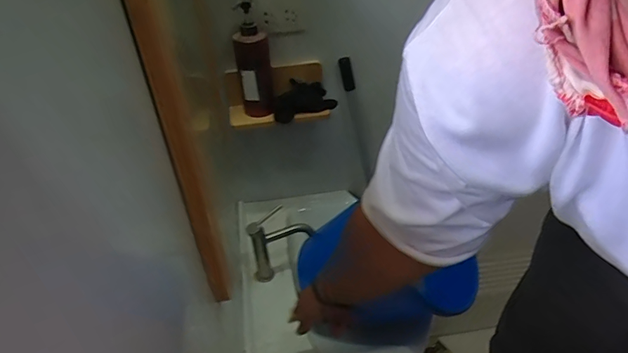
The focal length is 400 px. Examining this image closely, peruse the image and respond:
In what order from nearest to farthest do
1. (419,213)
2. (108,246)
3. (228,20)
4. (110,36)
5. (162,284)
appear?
1. (419,213)
2. (110,36)
3. (108,246)
4. (162,284)
5. (228,20)

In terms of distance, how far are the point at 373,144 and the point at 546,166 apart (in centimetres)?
86.4

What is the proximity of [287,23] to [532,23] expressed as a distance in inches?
29.75

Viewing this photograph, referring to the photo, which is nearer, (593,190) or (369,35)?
(593,190)

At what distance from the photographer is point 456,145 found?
233 mm

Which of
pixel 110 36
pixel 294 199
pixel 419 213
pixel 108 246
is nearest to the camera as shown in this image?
pixel 419 213

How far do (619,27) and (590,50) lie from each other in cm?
1.1

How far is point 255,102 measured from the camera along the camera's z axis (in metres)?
0.899

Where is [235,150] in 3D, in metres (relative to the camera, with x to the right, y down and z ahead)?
(-0.192, -0.065, 0.992)

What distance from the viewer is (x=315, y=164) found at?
1160 mm

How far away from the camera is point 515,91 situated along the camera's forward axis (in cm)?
20.4

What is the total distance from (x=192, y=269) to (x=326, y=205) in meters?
0.483

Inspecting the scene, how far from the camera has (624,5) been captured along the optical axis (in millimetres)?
135

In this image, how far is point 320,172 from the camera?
1.182 metres

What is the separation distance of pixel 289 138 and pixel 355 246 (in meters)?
0.565

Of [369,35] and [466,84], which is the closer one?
[466,84]

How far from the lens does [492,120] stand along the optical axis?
217 millimetres

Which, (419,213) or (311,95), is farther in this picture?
(311,95)

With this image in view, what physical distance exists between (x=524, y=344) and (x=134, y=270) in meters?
0.665

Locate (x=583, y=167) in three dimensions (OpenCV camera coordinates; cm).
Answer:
(13.9, -0.5, 20.9)

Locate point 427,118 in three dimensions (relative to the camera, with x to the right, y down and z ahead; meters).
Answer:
(0.065, -0.033, 0.232)

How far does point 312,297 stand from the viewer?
568 mm

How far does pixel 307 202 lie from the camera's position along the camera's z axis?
3.910 feet
